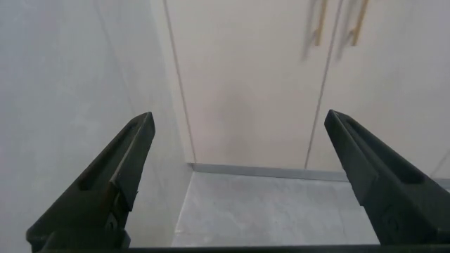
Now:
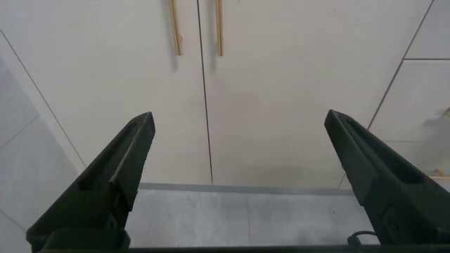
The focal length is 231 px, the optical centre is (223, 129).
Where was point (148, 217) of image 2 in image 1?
[241, 197]
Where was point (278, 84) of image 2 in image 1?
[392, 74]
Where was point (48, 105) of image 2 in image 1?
[179, 91]
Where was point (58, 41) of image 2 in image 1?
[210, 36]
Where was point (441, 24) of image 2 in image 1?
out of view
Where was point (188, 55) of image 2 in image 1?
[319, 48]
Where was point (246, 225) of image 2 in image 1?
[335, 208]
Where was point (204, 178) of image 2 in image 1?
[295, 163]
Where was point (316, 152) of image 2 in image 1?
[411, 139]
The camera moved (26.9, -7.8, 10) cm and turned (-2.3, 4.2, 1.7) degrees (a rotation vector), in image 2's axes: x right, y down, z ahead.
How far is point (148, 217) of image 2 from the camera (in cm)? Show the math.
Match in image 1: (241, 197)
Lens distortion: small
Without the rotation = (241, 197) rotated by (2.3, -4.2, -1.7) degrees = (226, 187)
Shift in x = 226 − 148 = 78 px
Pixels from centre = 226 − 223 = 3 px
Depth = (focal length × move right − pixels from centre × move ahead) / shift = (231 × 26.9 − 3 × 10) / 78 = (6213.9 − 30) / 78 = 6183.9 / 78 = 79.3 cm
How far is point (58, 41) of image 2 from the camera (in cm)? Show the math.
Match in image 1: (210, 36)
Lens distortion: small
Without the rotation = (210, 36) rotated by (2.3, -4.2, -1.7) degrees = (190, 25)
Shift in x = 190 − 58 = 132 px
Pixels from centre = 190 − 223 = -33 px
Depth = (focal length × move right − pixels from centre × move ahead) / shift = (231 × 26.9 − (-33) × 10) / 132 = (6213.9 − (-330)) / 132 = 6543.9 / 132 = 49.6 cm
